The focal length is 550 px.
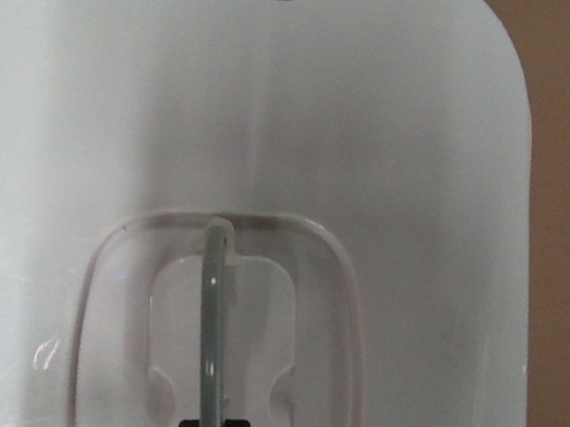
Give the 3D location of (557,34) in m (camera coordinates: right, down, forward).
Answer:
(0.192, -0.126, 0.408)

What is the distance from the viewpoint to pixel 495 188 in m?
0.23

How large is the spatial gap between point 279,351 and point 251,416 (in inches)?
1.06

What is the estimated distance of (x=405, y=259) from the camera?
0.725 feet

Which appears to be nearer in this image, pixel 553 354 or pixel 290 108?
pixel 290 108

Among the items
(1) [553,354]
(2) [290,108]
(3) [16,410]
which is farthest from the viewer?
(1) [553,354]

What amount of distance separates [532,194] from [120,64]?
308 mm

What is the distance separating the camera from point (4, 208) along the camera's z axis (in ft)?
0.61

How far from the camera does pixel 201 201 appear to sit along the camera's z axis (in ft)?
0.67

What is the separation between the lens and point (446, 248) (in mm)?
224

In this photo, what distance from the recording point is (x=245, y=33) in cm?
20.9

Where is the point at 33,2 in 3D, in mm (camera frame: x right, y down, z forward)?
(-87, -73, 188)

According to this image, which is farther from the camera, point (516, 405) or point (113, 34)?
point (516, 405)

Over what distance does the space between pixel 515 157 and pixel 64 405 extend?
20.1cm

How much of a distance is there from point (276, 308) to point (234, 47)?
10.0 cm

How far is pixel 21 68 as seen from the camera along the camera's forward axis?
0.19 metres

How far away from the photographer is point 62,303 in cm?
18.8

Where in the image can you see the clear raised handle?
[214,313]
